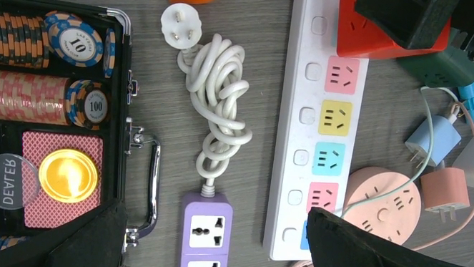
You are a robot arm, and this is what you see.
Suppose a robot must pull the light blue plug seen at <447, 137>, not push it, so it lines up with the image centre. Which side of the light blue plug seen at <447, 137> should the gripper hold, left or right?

Left

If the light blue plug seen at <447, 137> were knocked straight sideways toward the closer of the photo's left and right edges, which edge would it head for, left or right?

Right

